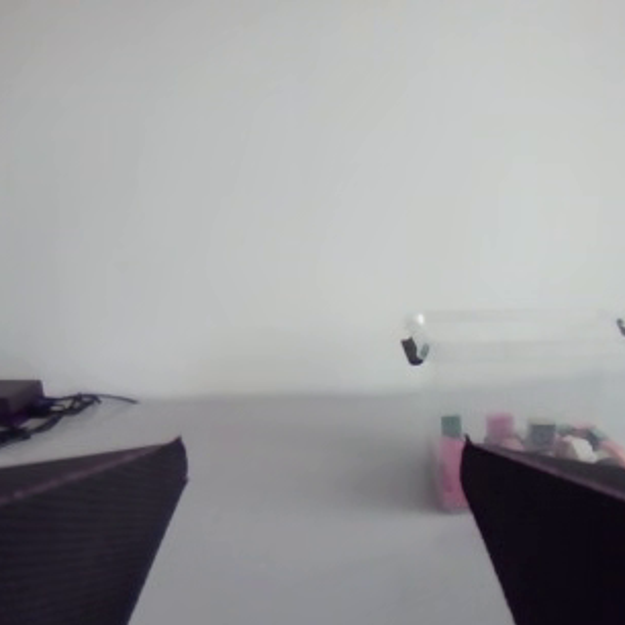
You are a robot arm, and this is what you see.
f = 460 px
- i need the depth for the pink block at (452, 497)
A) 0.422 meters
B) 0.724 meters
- A
